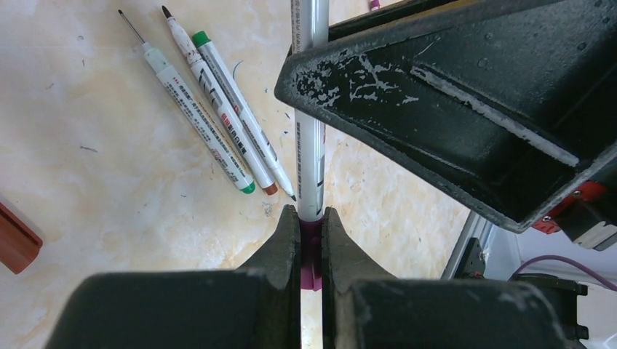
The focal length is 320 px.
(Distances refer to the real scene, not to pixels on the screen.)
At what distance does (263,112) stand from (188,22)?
0.249 feet

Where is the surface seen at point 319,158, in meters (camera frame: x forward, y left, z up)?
(0.104, -0.002, 0.005)

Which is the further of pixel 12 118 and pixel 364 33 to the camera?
pixel 12 118

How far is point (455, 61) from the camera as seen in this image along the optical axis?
7.8 cm

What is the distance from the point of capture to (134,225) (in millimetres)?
171

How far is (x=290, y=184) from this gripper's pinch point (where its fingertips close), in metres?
0.10

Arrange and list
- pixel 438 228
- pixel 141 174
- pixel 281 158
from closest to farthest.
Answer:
1. pixel 141 174
2. pixel 281 158
3. pixel 438 228

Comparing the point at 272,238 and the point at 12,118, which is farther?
the point at 12,118

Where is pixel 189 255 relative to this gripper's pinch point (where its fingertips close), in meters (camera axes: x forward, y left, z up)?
(0.043, 0.076, -0.030)

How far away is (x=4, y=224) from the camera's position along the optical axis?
0.13m

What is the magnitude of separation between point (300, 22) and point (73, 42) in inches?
5.51

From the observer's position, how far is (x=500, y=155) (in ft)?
0.30

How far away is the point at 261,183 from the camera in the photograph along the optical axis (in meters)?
0.22

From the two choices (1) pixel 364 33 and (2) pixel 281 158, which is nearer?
(1) pixel 364 33

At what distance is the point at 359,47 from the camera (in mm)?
78

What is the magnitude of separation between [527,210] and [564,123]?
0.03 m

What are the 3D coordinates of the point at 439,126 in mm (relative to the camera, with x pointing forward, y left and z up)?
(88, -35, 14)

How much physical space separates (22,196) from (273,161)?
137mm

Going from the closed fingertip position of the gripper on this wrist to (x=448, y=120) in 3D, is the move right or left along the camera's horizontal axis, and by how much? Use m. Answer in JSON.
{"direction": "right", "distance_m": 0.037}

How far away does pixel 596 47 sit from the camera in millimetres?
74

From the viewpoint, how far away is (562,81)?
3.10 inches

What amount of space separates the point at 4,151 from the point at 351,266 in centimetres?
15.8

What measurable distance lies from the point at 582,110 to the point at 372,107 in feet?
0.17

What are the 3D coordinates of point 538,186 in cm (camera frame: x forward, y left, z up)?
(8.4, -6.0, -0.3)

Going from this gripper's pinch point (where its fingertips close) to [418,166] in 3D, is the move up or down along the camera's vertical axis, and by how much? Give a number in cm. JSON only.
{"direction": "up", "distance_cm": 2.2}

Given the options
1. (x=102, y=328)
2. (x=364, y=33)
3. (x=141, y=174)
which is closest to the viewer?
(x=102, y=328)

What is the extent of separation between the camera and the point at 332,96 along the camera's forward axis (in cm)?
8.5
